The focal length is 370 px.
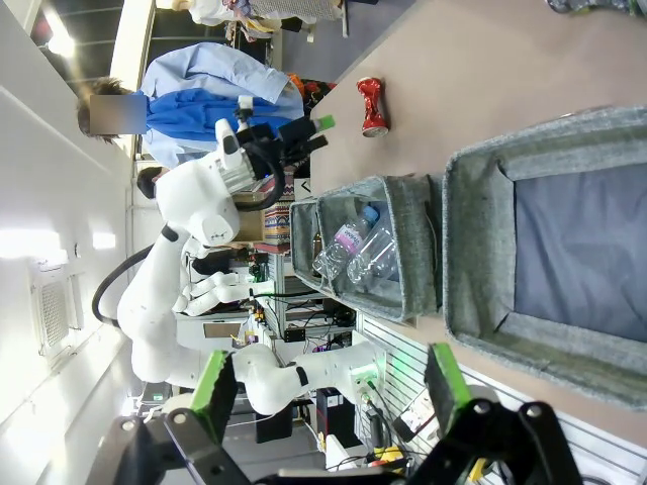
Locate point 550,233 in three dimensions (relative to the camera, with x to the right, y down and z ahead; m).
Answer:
(0.248, -0.017, 0.348)

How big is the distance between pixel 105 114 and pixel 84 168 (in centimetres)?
299.7

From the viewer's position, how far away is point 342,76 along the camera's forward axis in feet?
9.40

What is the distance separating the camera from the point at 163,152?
4.310ft

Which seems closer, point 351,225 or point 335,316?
point 351,225

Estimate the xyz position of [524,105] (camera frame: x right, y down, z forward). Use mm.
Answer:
(240, -172, 369)

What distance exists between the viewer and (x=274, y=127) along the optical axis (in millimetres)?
1215

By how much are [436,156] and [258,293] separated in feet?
6.85

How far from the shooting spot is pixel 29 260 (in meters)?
2.08

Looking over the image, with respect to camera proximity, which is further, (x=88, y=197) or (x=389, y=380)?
(x=88, y=197)

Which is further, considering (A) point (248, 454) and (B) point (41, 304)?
(A) point (248, 454)

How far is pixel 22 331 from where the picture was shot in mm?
1841

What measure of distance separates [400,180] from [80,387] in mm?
3469

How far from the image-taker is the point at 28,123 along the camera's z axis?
6.862 feet

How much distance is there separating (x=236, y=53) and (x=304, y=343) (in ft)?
6.43

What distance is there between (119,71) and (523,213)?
4.78 meters

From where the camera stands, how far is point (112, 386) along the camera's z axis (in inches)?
145.49

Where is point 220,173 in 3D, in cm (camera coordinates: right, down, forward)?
(-17.3, -12.7, 58.6)

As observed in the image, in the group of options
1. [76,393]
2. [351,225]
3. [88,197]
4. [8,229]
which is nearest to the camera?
[351,225]

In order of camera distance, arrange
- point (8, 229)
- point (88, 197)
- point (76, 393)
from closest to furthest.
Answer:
point (8, 229)
point (76, 393)
point (88, 197)

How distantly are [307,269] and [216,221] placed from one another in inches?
22.28

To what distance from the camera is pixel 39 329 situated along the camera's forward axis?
6.900ft

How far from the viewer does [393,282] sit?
68.7 cm
